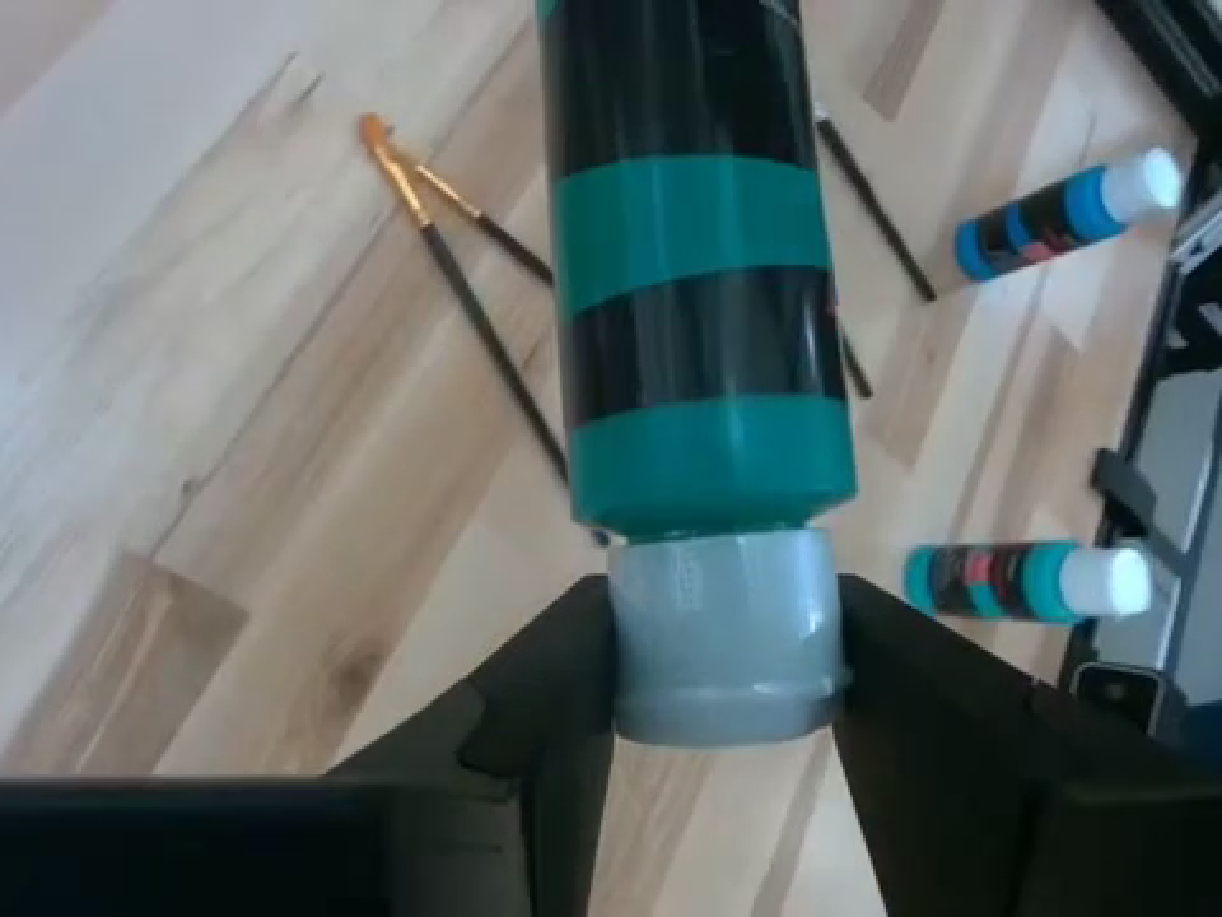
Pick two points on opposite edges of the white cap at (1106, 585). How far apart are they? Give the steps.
Actual size ≈ 2.5 cm
Opposite edges: (1106, 548), (1106, 615)
Apparent size = 615 - 548 = 67 px
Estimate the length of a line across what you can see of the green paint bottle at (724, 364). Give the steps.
Actual size ≈ 3.0 cm
Opposite edges: (564, 379), (838, 354)
Apparent size = sqrt((838 - 564)^2 + (379 - 354)^2) = 275 px
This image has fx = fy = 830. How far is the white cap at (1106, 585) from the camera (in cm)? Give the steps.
Distance = focal length * actual size / apparent size = 830 * 2.5 / 67 = 31.0 cm
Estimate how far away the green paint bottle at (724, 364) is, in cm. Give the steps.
Distance = focal length * actual size / apparent size = 830 * 3.0 / 275 = 9.1 cm
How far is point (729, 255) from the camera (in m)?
0.09
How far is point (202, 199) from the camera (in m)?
0.25
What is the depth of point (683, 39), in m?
0.09
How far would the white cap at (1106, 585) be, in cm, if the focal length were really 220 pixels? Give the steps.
Distance = focal length * actual size / apparent size = 220 * 2.5 / 67 = 8.2 cm
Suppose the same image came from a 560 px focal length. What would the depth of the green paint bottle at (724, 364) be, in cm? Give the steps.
Distance = focal length * actual size / apparent size = 560 * 3.0 / 275 = 6.1 cm
